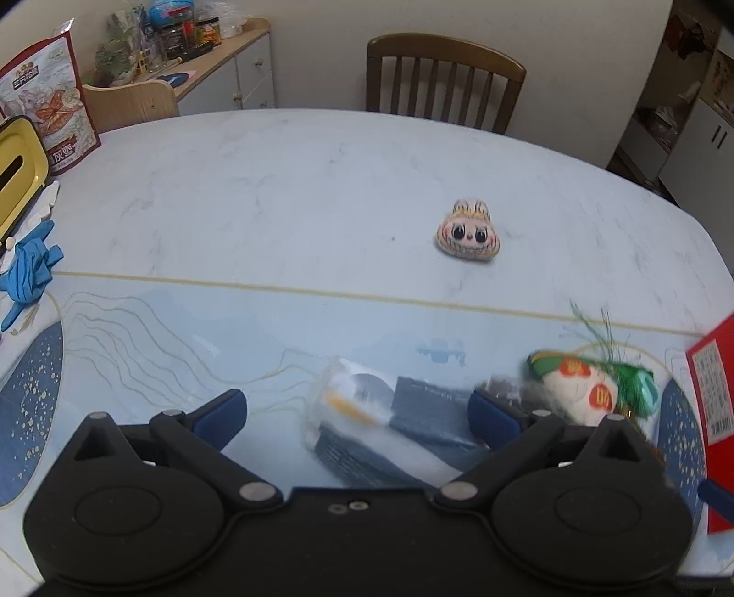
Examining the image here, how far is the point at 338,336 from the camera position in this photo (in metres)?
0.239

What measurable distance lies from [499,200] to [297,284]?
0.762ft

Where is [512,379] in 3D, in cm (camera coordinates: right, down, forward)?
(10.9, 4.7, 22.5)

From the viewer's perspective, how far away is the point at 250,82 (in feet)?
2.348

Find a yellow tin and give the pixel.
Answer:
(19, 179)

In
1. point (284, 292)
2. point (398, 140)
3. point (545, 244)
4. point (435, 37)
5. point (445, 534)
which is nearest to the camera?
point (445, 534)

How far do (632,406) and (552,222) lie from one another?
0.210 m

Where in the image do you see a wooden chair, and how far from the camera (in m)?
[445,50], 0.716 m

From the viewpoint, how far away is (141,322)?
0.772ft

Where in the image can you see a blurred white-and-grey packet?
(367, 427)

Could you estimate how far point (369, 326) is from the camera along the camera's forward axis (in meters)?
0.244

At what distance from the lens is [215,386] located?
213mm

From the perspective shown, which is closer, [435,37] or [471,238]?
[471,238]

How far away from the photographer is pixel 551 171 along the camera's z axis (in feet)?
1.252

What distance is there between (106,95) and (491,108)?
1010 mm

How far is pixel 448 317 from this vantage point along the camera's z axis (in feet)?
0.828

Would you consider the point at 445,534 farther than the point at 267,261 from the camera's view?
No

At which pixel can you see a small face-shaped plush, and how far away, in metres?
(468, 234), 0.267 metres

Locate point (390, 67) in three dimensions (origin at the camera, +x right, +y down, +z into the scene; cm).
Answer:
(8.5, -70.2, 79.0)

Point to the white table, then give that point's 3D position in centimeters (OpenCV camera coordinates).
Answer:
(298, 193), at (-6.1, -11.8, 31.9)

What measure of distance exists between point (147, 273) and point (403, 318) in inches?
8.80

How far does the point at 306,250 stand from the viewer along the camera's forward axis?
0.279m
